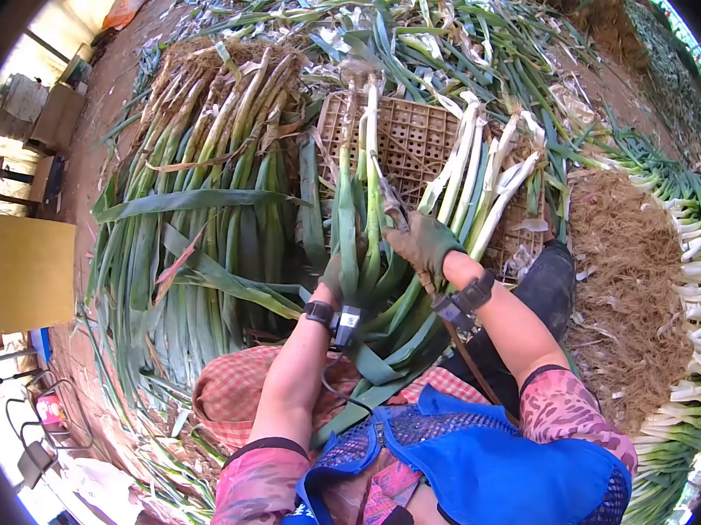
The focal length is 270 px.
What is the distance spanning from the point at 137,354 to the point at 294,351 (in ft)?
1.429

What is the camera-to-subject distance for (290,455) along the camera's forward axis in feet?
0.738

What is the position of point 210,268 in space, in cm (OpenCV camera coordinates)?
(-26.4, 1.0, 46.2)

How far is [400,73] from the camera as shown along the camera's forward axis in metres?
0.653

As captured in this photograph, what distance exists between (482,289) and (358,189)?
324 millimetres

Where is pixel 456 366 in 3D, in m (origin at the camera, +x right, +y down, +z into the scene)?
(0.191, 0.188, 0.435)

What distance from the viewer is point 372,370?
417 mm

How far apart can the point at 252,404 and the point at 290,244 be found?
0.359m

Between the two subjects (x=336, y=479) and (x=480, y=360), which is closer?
(x=336, y=479)

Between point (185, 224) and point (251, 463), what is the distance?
440 millimetres

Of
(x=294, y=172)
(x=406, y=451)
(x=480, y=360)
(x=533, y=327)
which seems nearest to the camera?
(x=406, y=451)

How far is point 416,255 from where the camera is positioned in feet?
1.249

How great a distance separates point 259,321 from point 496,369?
1.628ft

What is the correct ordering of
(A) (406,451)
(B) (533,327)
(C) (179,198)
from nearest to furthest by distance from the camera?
(A) (406,451) < (B) (533,327) < (C) (179,198)

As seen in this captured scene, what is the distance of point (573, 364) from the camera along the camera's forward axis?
63.6 cm

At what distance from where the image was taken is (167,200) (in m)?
0.440

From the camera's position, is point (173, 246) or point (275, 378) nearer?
point (275, 378)

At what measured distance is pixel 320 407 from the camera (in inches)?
15.43

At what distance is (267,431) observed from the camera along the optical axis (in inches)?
10.98

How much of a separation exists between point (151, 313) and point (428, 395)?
1.855 ft

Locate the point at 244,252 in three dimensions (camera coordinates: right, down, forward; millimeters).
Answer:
(-216, -20, 520)

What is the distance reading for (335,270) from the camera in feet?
1.517

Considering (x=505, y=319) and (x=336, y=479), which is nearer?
(x=336, y=479)
